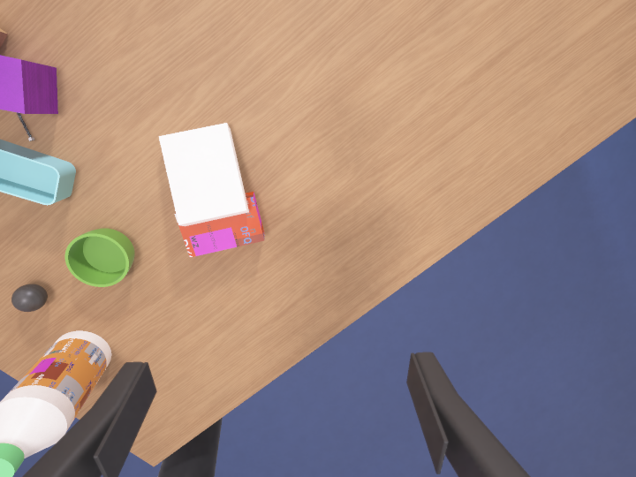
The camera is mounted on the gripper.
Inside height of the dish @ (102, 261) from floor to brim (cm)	2.5
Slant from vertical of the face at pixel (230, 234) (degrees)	90
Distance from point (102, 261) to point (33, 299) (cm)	7.6
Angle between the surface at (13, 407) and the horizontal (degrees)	57
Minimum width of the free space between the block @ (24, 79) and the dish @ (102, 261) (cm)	11.7
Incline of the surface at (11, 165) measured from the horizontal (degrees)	0
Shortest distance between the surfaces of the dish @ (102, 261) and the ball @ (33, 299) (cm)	4.9
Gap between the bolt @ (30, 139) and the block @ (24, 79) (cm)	0.4
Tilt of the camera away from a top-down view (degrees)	22
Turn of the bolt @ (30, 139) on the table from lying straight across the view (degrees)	77
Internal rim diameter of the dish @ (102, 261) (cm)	5.6
